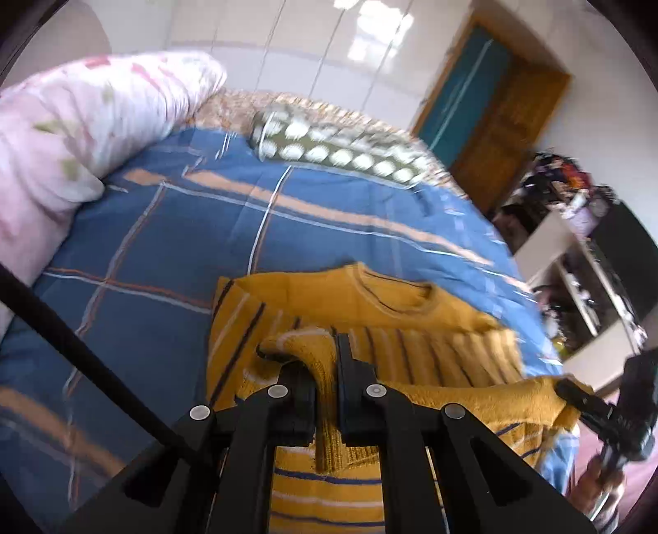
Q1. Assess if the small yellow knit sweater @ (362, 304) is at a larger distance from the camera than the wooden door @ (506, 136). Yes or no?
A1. no

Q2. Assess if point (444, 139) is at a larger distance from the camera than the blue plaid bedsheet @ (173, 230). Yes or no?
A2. yes

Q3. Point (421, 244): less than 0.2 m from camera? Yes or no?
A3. no

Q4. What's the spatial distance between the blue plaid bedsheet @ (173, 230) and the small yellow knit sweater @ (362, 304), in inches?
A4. 11

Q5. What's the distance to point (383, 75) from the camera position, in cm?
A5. 149

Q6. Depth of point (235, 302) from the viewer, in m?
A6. 0.26

